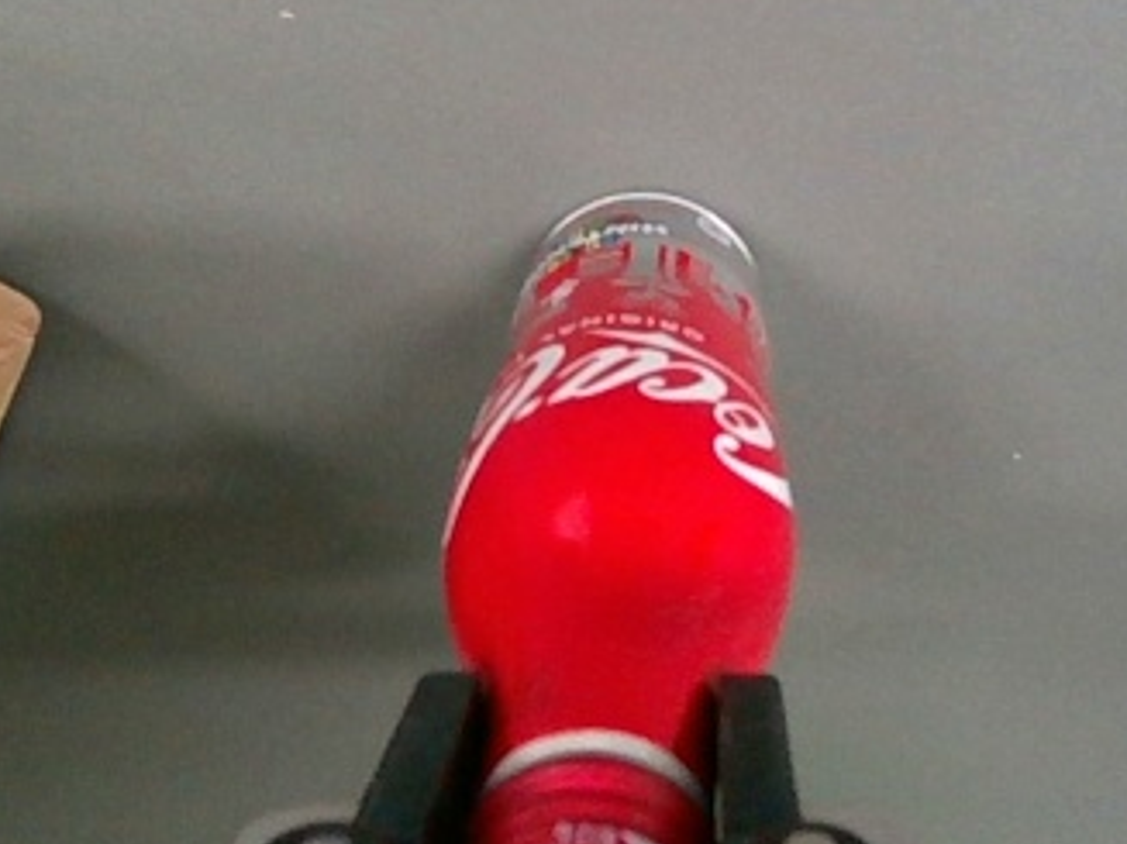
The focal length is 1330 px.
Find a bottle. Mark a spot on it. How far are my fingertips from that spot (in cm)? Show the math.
Where the fingertips would meet: pixel (581, 750), depth ≈ 15.5 cm
Bottle: pixel (622, 515), depth ≈ 17.4 cm
Ahead = object depth - fingertip depth = 17.4 - 15.5 = 1.9 cm
Right of the fingertips ≈ 0.4 cm
Down from the fingertips ≈ -2.4 cm
Straight-line distance = √(ahead² + right² + down²) = √(1.9² + 0.4² + (-2.4)²) = 3.1 cm
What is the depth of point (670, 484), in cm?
17.8
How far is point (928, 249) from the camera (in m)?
0.296
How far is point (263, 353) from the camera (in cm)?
29.9
